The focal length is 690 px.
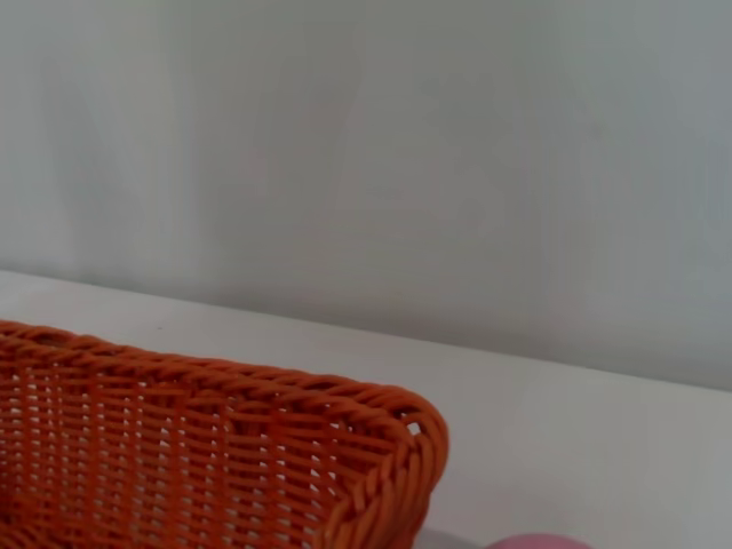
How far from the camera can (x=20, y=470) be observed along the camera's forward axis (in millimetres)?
321

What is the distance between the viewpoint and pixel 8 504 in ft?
1.068

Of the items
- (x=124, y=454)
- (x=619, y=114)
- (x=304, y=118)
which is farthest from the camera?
(x=304, y=118)

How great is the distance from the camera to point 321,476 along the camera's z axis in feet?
0.797

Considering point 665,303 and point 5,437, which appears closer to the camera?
point 5,437

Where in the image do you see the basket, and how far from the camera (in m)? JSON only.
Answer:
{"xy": [205, 458], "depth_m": 0.268}

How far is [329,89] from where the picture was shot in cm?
42.9

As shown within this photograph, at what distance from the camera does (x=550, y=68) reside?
14.39 inches

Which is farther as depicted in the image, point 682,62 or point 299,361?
point 299,361

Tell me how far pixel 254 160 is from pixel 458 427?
0.757ft

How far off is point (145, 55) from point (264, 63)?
0.329ft

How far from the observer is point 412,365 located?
0.436 meters

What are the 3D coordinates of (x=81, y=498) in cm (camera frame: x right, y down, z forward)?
(-12.8, 9.7, 30.7)

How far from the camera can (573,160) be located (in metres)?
0.380

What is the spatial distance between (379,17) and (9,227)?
42.8 centimetres

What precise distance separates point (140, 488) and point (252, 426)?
0.073 metres

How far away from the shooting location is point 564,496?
321 mm

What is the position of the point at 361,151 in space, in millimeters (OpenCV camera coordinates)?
(-7, -79, 436)
